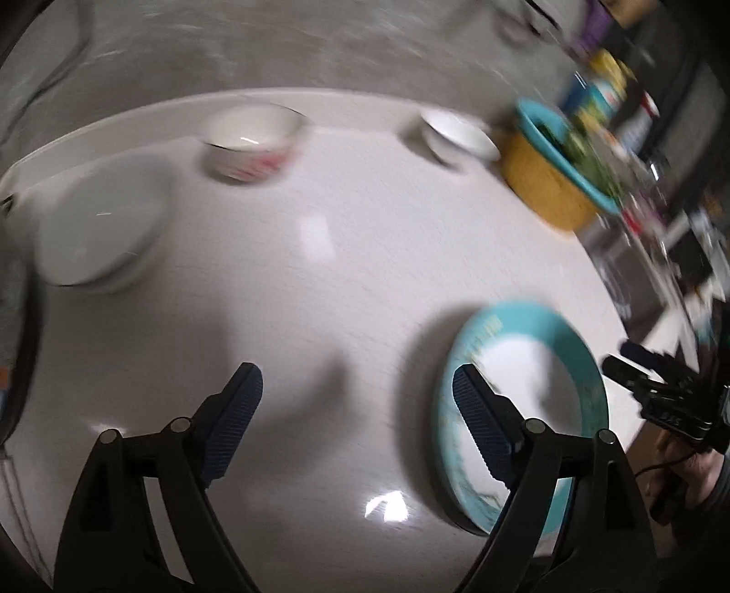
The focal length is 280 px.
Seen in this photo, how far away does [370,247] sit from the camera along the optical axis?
0.790 ft

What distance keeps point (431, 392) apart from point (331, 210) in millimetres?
179

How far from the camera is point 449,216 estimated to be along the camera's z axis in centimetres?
28.9

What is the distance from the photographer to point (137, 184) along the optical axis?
8.79 inches

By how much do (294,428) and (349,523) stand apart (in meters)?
0.073

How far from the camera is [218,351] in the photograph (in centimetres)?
17.0

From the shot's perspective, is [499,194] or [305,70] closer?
[305,70]

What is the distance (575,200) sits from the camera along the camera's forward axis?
1.100 ft

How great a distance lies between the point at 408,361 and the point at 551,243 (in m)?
0.294

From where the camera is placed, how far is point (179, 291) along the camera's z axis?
0.183 meters

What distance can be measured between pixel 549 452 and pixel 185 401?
19.0 cm

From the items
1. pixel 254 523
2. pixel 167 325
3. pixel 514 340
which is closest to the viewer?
pixel 254 523

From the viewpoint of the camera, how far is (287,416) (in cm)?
16.0

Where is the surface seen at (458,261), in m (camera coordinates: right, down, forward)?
(0.096, -0.031, 0.257)

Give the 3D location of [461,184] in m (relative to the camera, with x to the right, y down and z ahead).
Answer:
(0.134, -0.141, 0.329)

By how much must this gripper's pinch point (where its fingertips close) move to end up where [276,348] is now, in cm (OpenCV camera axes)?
(-5.4, 0.2, 4.9)

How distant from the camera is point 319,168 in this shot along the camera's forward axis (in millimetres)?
284

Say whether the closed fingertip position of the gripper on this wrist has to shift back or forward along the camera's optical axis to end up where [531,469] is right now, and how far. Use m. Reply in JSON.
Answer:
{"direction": "back", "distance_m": 0.080}

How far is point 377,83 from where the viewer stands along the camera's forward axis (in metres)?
0.299

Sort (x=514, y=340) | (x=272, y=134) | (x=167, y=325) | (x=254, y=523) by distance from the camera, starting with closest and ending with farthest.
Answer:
(x=254, y=523), (x=167, y=325), (x=514, y=340), (x=272, y=134)

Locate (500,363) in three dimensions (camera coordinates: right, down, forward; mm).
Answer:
(120, 58, 212)

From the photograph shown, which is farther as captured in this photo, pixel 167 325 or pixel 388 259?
pixel 388 259

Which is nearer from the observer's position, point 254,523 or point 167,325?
point 254,523

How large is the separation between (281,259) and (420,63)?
0.326 metres

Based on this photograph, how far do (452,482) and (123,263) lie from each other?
0.979 ft

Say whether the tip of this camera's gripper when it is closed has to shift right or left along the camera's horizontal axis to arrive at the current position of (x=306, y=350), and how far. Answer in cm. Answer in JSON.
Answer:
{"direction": "left", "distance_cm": 3.4}

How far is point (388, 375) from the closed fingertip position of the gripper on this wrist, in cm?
6.4
